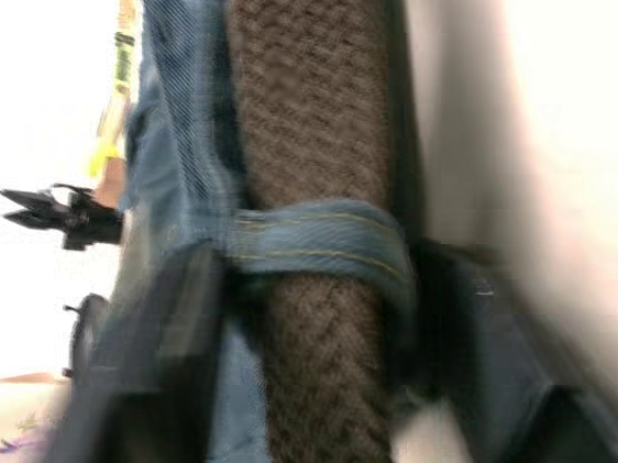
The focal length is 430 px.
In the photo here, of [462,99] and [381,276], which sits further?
[462,99]

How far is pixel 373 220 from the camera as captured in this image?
0.235 ft

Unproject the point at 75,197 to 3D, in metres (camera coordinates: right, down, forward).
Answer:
(-0.290, -0.042, 0.524)

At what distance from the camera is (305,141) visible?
0.080m

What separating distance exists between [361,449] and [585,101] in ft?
0.245

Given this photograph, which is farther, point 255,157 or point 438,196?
point 438,196

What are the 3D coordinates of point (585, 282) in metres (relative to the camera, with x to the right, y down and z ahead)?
(0.050, 0.009, 0.078)

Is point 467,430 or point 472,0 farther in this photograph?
point 472,0

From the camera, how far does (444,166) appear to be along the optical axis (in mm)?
108

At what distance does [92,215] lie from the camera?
1.734 feet

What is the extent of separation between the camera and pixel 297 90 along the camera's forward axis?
0.272ft

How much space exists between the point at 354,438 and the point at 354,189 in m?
0.039

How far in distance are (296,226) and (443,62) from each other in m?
0.069

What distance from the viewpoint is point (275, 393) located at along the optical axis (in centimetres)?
7.2

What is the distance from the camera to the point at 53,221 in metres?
0.558

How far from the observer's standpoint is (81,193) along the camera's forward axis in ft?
1.741

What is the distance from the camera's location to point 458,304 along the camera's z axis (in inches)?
2.81

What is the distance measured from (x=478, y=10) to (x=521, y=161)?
0.138 ft

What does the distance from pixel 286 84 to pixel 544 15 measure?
57mm

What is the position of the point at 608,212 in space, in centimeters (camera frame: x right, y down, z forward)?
(5.3, -0.3, 7.7)

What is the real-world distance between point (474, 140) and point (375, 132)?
35 mm
